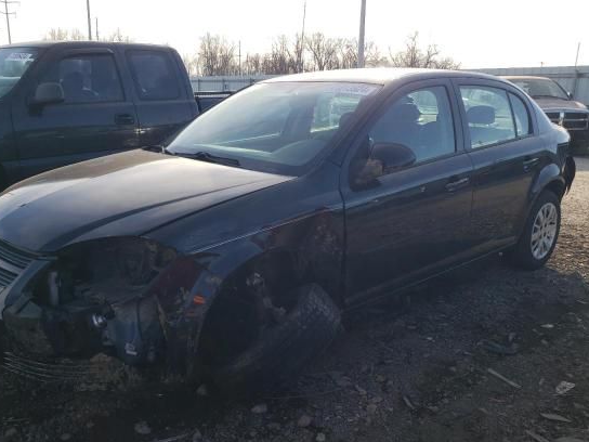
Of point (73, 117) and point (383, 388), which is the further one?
point (73, 117)

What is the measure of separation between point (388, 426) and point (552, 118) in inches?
517

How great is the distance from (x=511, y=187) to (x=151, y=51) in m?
4.22

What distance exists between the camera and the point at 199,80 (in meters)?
31.7

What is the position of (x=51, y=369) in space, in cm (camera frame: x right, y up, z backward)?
(-113, -69, -251)

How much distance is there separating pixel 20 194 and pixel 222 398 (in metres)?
1.64

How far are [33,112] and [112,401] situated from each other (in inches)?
138

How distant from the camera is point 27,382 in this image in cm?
304

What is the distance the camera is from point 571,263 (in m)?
5.47

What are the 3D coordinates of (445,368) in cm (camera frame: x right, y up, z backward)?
(94, -92, -343)

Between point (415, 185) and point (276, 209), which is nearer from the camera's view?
point (276, 209)

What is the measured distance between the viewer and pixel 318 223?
306 centimetres

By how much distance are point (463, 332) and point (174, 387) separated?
2232mm

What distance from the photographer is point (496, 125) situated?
460cm

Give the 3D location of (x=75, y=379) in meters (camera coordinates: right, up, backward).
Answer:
(-1.01, -0.73, -2.51)

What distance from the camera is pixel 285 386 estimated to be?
10.3 feet

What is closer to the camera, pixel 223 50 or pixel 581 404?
pixel 581 404

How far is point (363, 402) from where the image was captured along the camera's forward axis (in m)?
3.03

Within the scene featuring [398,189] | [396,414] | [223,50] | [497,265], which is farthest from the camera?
[223,50]

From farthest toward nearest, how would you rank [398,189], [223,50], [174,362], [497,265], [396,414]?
1. [223,50]
2. [497,265]
3. [398,189]
4. [396,414]
5. [174,362]

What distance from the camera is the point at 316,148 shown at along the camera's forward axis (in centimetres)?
332

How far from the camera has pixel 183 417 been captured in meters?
2.82

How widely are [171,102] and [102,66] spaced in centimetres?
84
